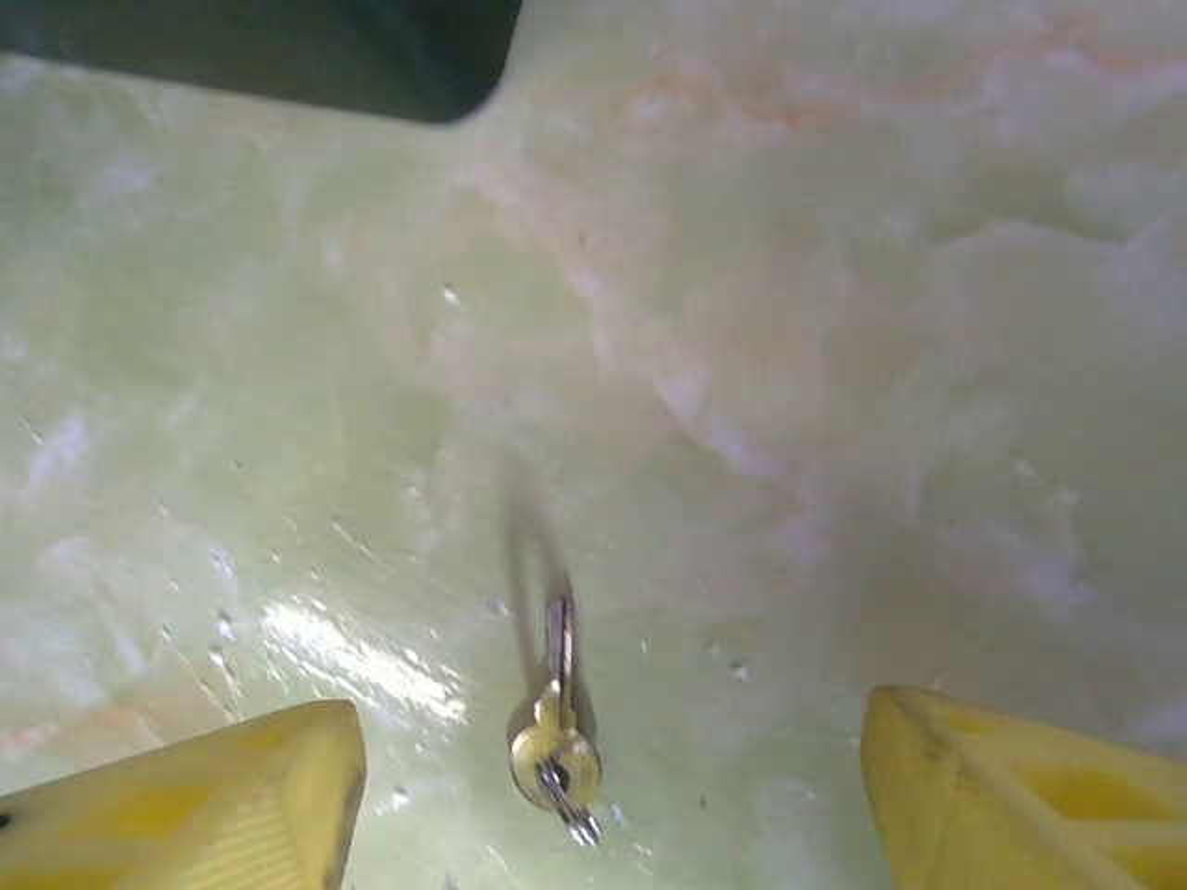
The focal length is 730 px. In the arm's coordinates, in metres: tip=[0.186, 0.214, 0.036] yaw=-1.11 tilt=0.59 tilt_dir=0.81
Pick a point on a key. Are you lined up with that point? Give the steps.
Key: at (555, 733)
Going straight down, the gripper lands at: (647, 686)
Gap right in the picture ≈ -0.015 m
Gap up in the picture ≈ -0.008 m
Picture right, in the arm's axes = (cos(yaw), sin(yaw)) = (cos(-1.11), sin(-1.11)) = (0.445, -0.896)
Picture up, in the arm's axes = (-sin(yaw), cos(yaw)) = (0.896, 0.445)
Move = gap right * picture right + gap up * picture up = -0.015 * (0.445, -0.896) + (-0.008) * (0.896, 0.445) = (-0.014, 0.010) m
Target = tip + move = (0.186, 0.214) + (-0.014, 0.010) = (0.172, 0.224) m
Distance to move = sqrt((-0.014)^2 + 0.010^2) = 0.017 m
Lined up (within 0.02 m)? 0.017 < 0.02, so yes
